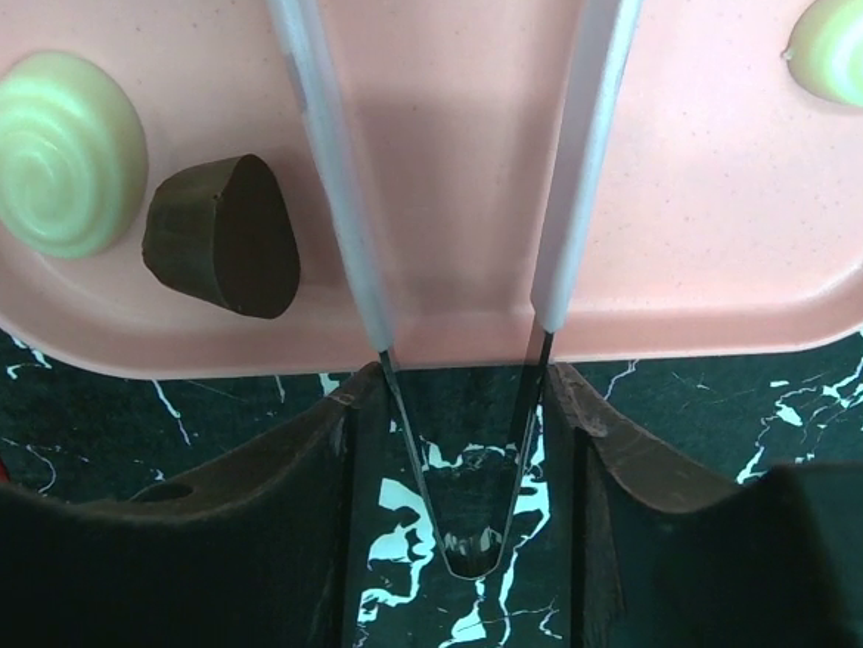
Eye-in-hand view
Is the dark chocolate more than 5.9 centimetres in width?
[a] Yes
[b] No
b
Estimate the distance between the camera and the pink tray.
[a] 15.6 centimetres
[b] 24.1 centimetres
a
